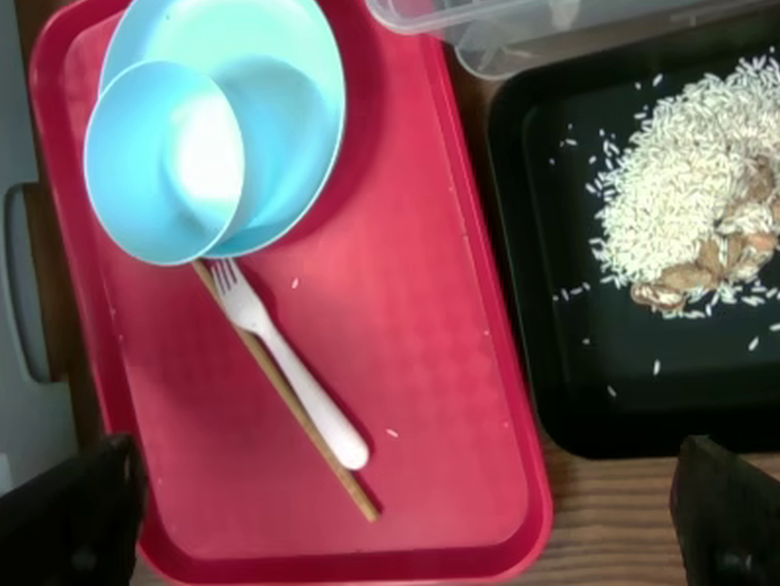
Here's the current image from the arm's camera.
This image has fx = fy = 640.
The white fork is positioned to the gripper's left.
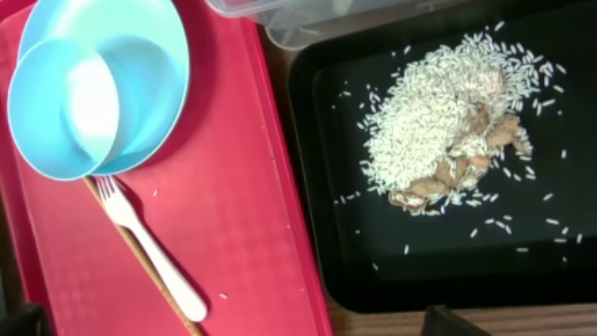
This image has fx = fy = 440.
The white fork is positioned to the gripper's left.
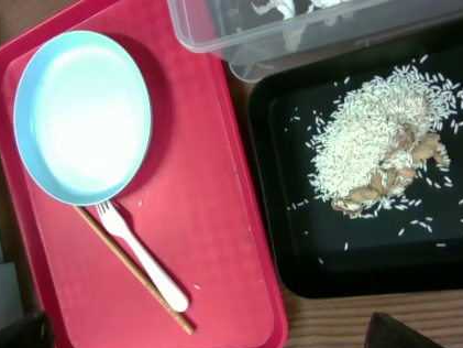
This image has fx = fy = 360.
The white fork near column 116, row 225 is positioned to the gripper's left.
